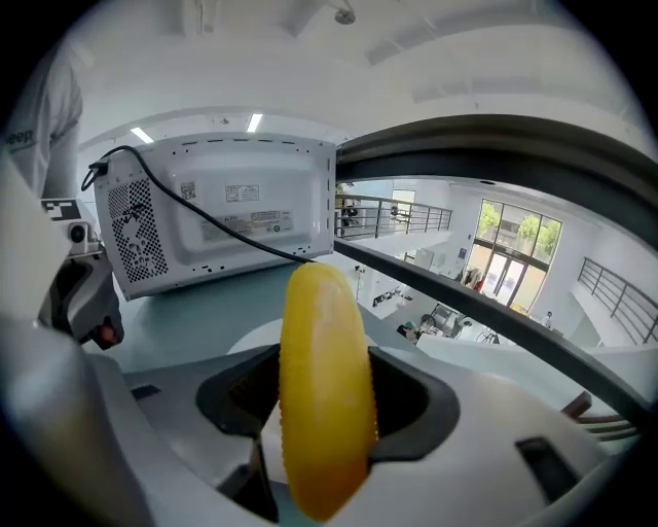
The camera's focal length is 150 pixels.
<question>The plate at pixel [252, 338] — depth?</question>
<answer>Approx. 14.0 cm.</answer>
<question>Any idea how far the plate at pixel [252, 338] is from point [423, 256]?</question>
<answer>Approx. 762.3 cm.</answer>
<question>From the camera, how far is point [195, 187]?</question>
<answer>Approx. 15.6 cm.</answer>
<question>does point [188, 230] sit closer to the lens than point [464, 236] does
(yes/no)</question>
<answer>Yes.</answer>
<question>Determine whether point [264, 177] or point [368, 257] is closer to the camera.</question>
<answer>Point [264, 177].</answer>
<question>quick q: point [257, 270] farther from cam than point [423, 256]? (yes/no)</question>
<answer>No.</answer>
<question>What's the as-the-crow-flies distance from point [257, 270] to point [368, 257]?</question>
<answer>Approx. 22.1 cm.</answer>
